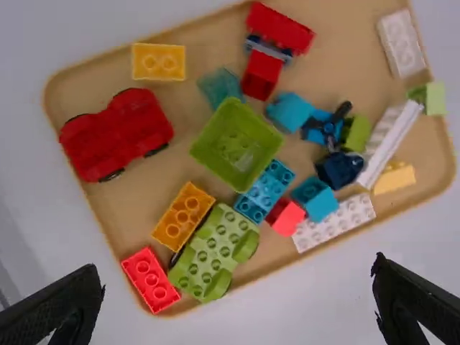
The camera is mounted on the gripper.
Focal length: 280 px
(1) What would a ruler say the yellow block is, lengthwise, in centimetres?
Solution: 4.8
(2) With the gripper opened to 2 cm, will the yellow block fit between the fingers?
Solution: no
(3) What depth does the camera see the yellow block at, in centimetres?
Solution: 25.8
(4) I'd like to know the distance between the yellow block at (159, 62) and the toy tray at (130, 208). Answer in centimetres.
Solution: 14.5
